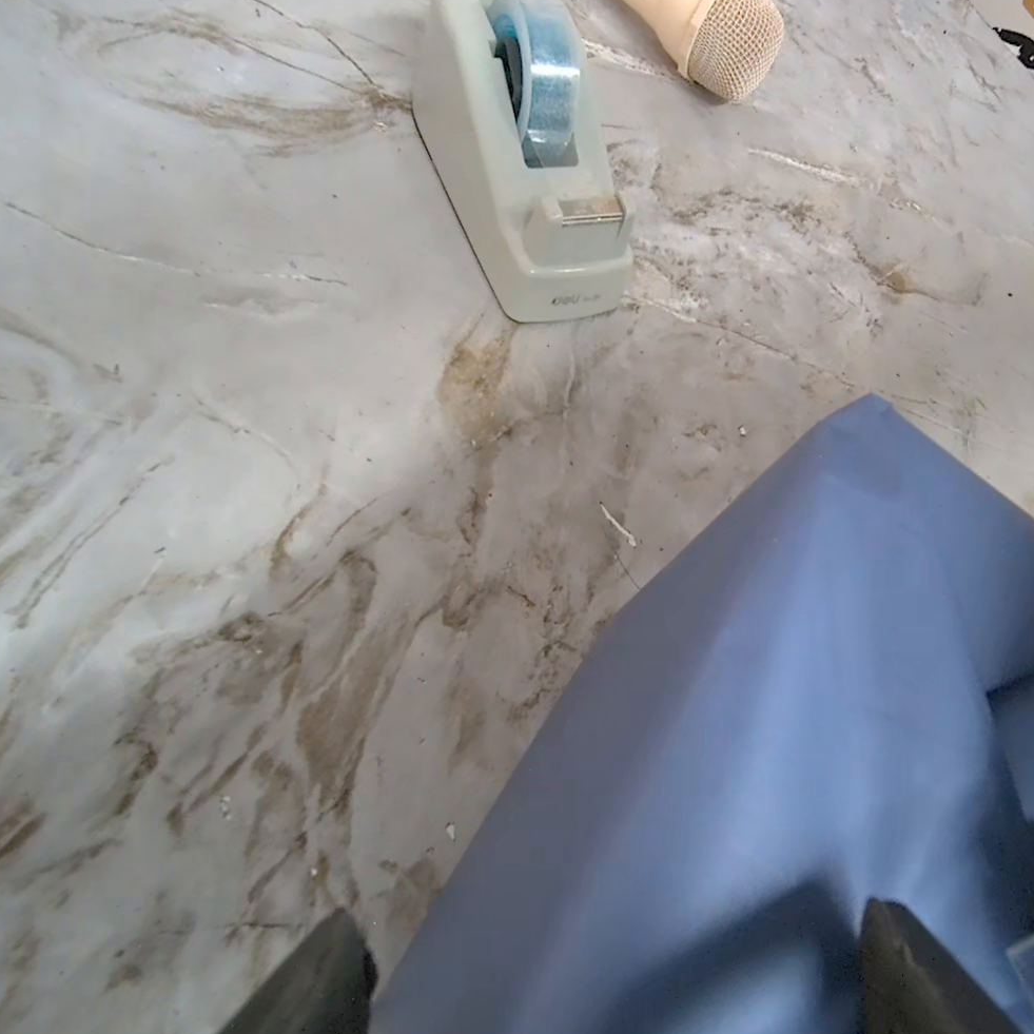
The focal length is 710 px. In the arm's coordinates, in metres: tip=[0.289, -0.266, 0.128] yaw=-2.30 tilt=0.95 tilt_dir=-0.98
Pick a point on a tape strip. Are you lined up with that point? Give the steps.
Tape strip: pixel (528, 19)
Spot straight below the gripper: (610, 963)
Offset right in the picture ≈ -0.010 m
Offset up in the picture ≈ 0.270 m
Picture right, in the arm's axes = (cos(yaw), sin(yaw)) = (cos(-2.30), sin(-2.30)) = (-0.666, -0.746)
Picture up, in the arm's axes = (-sin(yaw), cos(yaw)) = (0.746, -0.666)
Move = offset right * picture right + offset up * picture up = -0.010 * (-0.666, -0.746) + 0.270 * (0.746, -0.666) = (0.208, -0.172) m
Goal = tip + move = (0.289, -0.266) + (0.208, -0.172) = (0.497, -0.438) m
Distance to move = sqrt(0.208^2 + (-0.172)^2) = 0.270 m
Lined up (within 0.02 m)? 0.270 >= 0.02, so no
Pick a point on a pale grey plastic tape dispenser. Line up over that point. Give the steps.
Pale grey plastic tape dispenser: pixel (507, 119)
Spot straight below the gripper: (610, 963)
Offset right in the picture ≈ -0.013 m
Offset up in the picture ≈ 0.249 m
Picture right, in the arm's axes = (cos(yaw), sin(yaw)) = (cos(-2.30), sin(-2.30)) = (-0.666, -0.746)
Picture up, in the arm's axes = (-sin(yaw), cos(yaw)) = (0.746, -0.666)
Move = offset right * picture right + offset up * picture up = -0.013 * (-0.666, -0.746) + 0.249 * (0.746, -0.666) = (0.194, -0.156) m
Goal = tip + move = (0.289, -0.266) + (0.194, -0.156) = (0.483, -0.422) m
Distance to move = sqrt(0.194^2 + (-0.156)^2) = 0.249 m
Lined up before the move (within 0.02 m)? 0.249 >= 0.02, so no
